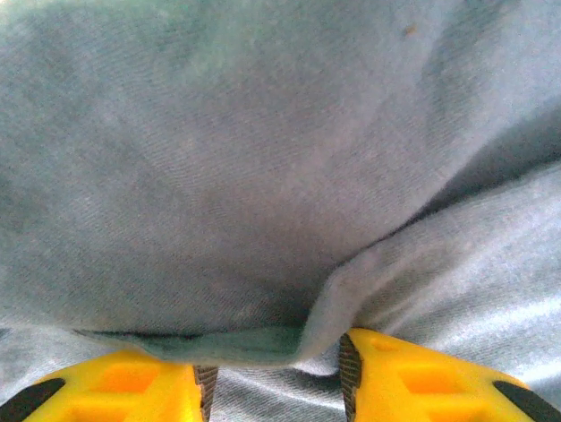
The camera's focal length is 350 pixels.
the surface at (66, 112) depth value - 6.3cm
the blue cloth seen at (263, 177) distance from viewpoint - 6.8cm
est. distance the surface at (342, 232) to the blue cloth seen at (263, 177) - 2.1cm
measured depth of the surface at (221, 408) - 10.0cm
